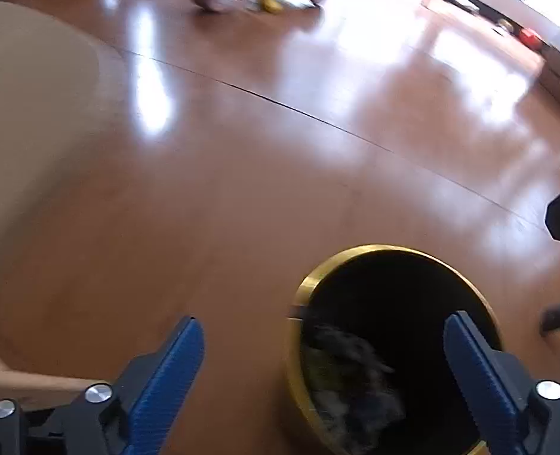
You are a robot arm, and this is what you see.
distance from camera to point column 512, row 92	1.429 m
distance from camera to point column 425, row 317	0.441 m
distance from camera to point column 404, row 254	0.394 m
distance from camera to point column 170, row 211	0.674 m
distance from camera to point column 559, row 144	1.263 m
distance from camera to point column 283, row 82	1.000 m
